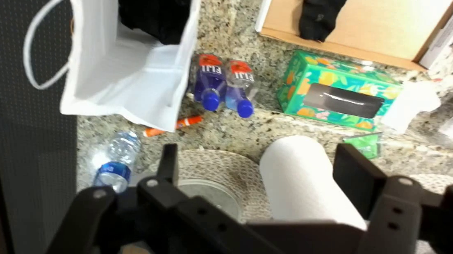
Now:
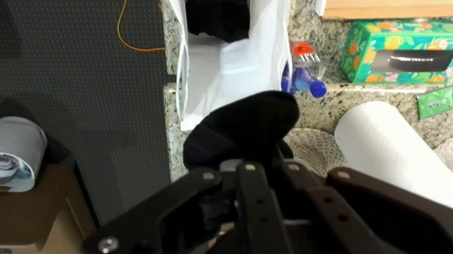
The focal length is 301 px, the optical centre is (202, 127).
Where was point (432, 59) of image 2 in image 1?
[362, 104]
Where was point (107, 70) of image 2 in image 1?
[51, 63]
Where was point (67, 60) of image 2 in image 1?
[7, 43]
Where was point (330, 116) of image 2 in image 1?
[257, 144]
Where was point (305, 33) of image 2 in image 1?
[246, 53]
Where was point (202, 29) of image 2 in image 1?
[136, 22]
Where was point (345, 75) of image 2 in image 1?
[280, 105]
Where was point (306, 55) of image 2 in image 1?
[241, 73]
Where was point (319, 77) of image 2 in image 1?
[249, 97]
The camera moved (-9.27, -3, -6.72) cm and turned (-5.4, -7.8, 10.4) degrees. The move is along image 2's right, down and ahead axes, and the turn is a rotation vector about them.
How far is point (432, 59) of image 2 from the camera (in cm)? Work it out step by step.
Same point in image 1: (362, 104)
Lens distortion: small
Without the rotation = (362, 104) rotated by (5.4, 7.8, -10.4) degrees = (412, 36)
Shift in y = 36 - 59 = -23 px
Pixels from centre = 36 - 127 = -91 px
Depth = (focal length * move down - pixels from centre * move ahead) / shift = (301 * (-3) - (-91) * (-6.72)) / (-23) = (-903 - 611.52) / (-23) = -1514.52 / (-23) = 65.8 cm
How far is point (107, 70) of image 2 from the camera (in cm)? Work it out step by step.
Same point in image 1: (51, 63)
Lens distortion: small
Without the rotation = (51, 63) rotated by (5.4, 7.8, -10.4) degrees = (86, 61)
Shift in x = 86 - 107 = -21 px
Pixels from centre = 86 - 202 = -116 px
Depth = (focal length * move right - pixels from centre * move ahead) / shift = (301 * (-9.27) - (-116) * (-6.72)) / (-21) = (-2790.27 - 779.52) / (-21) = -3569.79 / (-21) = 170.0 cm
